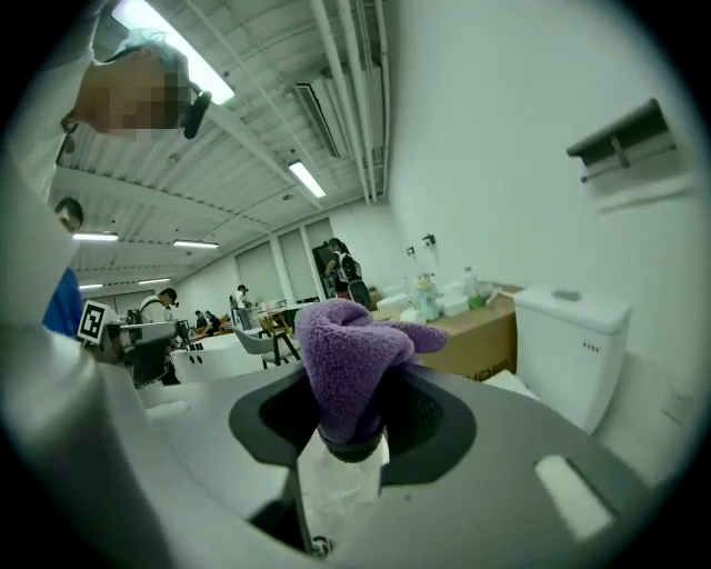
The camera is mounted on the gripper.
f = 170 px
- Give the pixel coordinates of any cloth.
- (x=350, y=356)
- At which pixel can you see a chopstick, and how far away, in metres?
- I don't see a chopstick.
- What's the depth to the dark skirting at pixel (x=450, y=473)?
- I can't tell, because I don't see any dark skirting.
